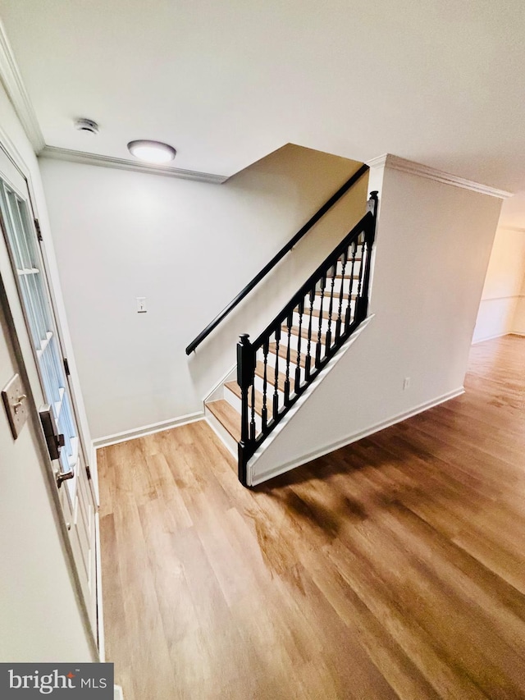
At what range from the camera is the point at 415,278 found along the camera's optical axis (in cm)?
236

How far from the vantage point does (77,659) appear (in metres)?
0.80

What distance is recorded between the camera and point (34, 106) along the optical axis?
1.30 m

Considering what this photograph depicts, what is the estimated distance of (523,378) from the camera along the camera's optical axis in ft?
12.8

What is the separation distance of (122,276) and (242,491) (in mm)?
1796

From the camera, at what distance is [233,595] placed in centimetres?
132

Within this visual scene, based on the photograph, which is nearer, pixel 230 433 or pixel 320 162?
pixel 230 433

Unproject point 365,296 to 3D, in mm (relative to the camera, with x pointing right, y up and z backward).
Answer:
(792, 410, -2188)

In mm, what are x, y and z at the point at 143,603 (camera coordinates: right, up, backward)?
(-540, -1147, -1287)

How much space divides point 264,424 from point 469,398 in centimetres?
273

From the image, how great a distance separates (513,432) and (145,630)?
125 inches

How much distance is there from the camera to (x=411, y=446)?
2.43m

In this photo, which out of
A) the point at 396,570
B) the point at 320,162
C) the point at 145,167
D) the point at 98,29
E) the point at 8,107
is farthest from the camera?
the point at 320,162

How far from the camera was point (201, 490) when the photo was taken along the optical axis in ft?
6.31

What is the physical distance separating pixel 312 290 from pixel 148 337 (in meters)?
1.39

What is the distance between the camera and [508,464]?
7.27ft

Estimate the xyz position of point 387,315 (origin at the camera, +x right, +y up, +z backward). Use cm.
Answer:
(101, 28, -230)

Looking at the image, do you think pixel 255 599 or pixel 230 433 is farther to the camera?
pixel 230 433

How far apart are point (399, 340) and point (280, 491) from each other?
5.20 feet

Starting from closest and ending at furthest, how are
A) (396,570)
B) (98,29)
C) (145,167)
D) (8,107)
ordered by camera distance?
(98,29), (8,107), (396,570), (145,167)

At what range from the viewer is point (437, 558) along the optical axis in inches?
59.1

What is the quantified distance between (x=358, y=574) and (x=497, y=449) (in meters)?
1.83

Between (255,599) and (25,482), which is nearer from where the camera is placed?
(25,482)
